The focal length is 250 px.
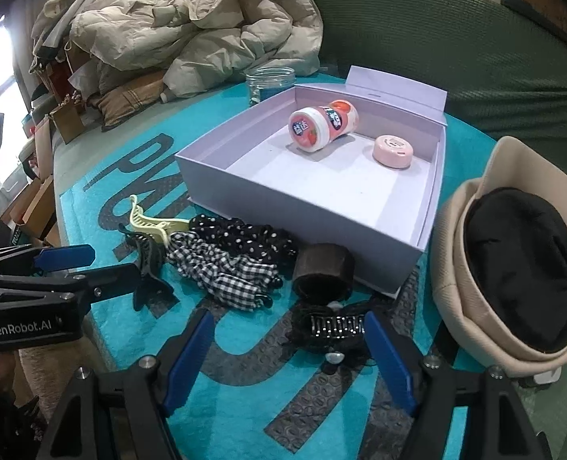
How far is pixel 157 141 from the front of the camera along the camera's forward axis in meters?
0.366

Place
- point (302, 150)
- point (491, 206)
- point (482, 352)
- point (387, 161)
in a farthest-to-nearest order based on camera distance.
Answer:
point (302, 150), point (387, 161), point (491, 206), point (482, 352)

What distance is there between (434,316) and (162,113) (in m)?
0.620

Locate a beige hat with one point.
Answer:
(503, 265)

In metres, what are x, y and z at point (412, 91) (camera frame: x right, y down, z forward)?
(0.270, -0.299, 0.410)

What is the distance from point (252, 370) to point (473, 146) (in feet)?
1.469

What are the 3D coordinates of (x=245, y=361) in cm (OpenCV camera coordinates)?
(-2.6, 8.8, 14.7)

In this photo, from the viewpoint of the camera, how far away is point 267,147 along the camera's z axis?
0.305 metres

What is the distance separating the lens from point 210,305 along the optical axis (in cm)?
17.7

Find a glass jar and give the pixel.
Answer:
[269,82]

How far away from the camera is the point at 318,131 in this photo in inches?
10.07

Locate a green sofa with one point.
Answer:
(471,42)

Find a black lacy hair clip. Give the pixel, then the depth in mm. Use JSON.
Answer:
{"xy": [337, 329], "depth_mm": 136}

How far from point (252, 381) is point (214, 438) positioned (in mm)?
48

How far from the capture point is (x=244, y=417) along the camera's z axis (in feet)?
0.389

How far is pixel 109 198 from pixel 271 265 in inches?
10.43

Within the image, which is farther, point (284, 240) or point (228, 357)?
point (284, 240)

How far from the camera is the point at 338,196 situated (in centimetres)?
23.9

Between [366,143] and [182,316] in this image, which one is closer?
[182,316]

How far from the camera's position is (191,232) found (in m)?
0.191

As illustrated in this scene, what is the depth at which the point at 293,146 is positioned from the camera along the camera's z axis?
0.304 metres
